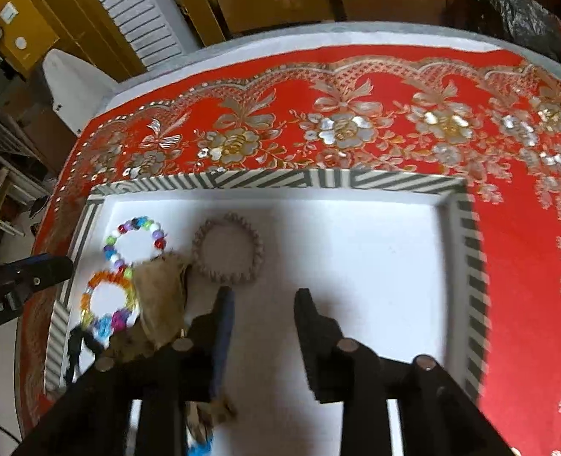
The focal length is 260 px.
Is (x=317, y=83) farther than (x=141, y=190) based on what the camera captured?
Yes

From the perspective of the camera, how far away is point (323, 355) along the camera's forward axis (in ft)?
0.23

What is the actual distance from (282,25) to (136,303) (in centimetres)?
85.6

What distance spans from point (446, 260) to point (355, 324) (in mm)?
79

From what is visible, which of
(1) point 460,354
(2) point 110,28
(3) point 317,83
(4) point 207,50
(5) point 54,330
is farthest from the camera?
(2) point 110,28

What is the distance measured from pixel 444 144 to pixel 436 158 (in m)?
0.02

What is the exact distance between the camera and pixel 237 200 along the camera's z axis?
0.21 meters

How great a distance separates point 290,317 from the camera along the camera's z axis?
0.17 m

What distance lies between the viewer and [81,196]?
0.928 ft

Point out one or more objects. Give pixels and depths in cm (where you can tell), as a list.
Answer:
- dull braided ring [228, 253]
- shallow white tray [358, 260]: 17.2 cm

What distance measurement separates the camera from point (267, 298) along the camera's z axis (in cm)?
17.5

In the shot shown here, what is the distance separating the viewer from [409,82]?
9.33 inches

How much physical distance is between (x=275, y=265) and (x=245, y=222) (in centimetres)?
4.3

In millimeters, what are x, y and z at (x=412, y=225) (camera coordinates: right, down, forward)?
(96, -2, 173)

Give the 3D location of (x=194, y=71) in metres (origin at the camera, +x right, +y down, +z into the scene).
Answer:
(-0.131, -0.245, 0.340)

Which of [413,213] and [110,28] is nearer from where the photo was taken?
[413,213]

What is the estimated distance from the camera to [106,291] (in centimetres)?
20.4

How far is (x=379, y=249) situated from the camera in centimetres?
17.2
